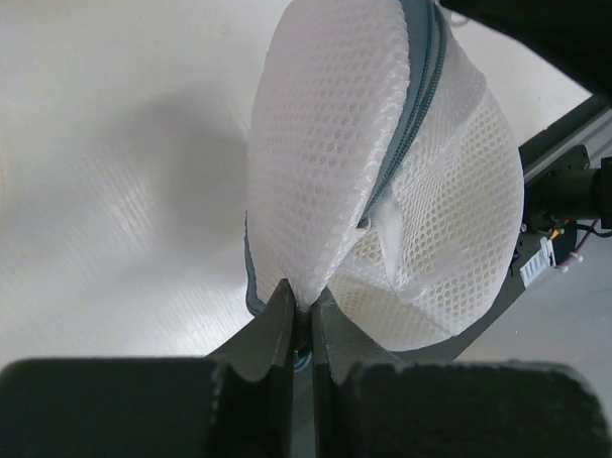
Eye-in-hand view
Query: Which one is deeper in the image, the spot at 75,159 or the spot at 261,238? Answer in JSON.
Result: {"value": "spot at 75,159"}
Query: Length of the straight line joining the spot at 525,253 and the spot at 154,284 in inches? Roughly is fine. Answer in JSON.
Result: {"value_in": 18}
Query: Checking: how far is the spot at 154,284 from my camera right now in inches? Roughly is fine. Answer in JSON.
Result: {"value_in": 12}
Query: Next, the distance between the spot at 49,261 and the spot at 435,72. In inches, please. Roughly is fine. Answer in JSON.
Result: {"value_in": 10}
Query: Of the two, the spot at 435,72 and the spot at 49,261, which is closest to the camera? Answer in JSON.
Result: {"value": "spot at 435,72"}
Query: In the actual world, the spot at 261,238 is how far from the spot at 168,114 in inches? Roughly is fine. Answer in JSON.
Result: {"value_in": 8}
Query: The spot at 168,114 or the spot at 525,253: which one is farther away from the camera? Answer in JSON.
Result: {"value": "spot at 525,253"}
